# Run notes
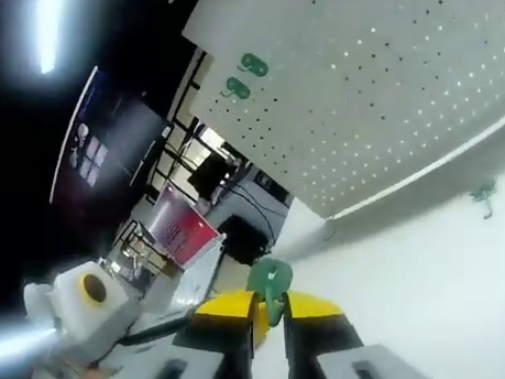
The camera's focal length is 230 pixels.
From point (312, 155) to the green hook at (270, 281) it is 302 mm.
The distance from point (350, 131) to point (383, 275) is 219 mm.
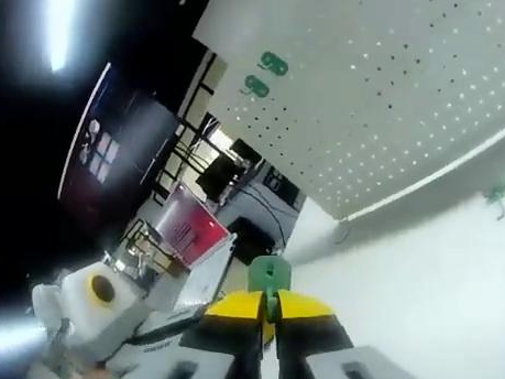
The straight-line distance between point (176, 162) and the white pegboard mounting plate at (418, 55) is 5739 mm.
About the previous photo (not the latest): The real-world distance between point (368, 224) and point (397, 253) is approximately 104 mm.
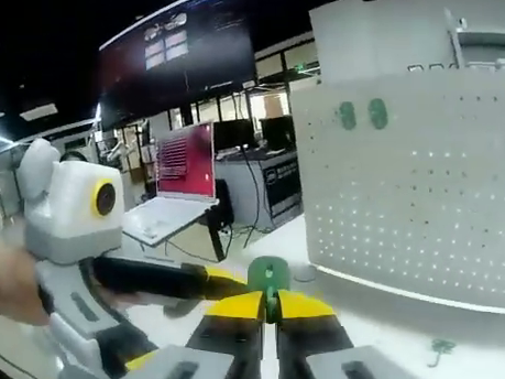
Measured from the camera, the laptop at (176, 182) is 791 mm away.
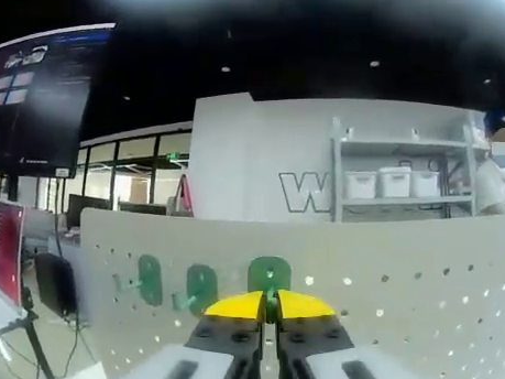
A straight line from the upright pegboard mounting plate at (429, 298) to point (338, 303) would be 70 mm long.
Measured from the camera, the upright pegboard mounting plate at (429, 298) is 116 mm away.
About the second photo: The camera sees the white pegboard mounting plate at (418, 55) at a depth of 203 mm.
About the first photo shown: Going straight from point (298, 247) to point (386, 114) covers 362 mm.
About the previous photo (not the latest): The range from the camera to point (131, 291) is 154 mm.
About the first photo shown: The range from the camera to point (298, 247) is 532 mm.
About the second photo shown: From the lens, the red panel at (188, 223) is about 761 mm away.
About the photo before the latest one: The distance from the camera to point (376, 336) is 267 mm.
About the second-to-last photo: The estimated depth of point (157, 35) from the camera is 566 mm.
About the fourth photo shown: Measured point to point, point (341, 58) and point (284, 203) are 1745 mm apart.
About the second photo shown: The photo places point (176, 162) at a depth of 5525 mm.
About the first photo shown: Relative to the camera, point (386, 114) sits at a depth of 278 mm.
